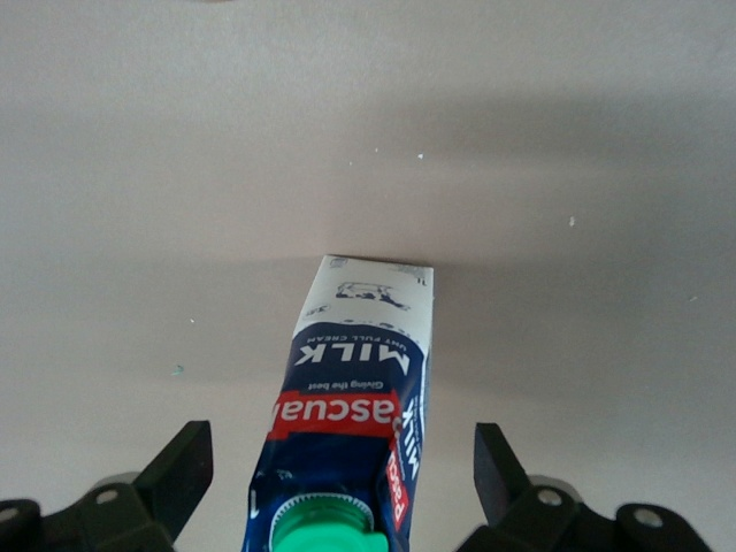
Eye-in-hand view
Say whether the green cap at [320, 523] is less than 2.4 centimetres from the pincer tips. Yes or no?
No.
